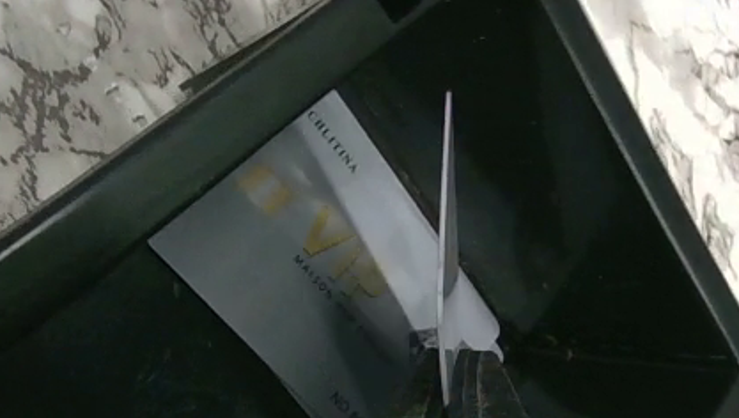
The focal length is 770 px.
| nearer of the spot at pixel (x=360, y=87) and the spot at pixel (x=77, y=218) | spot at pixel (x=77, y=218) |
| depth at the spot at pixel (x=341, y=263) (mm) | 190 |
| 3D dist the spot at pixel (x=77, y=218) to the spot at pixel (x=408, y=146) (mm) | 111 |
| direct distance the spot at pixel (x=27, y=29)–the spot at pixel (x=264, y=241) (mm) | 63 |
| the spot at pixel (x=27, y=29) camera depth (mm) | 168 |
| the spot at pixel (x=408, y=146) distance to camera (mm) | 194 |
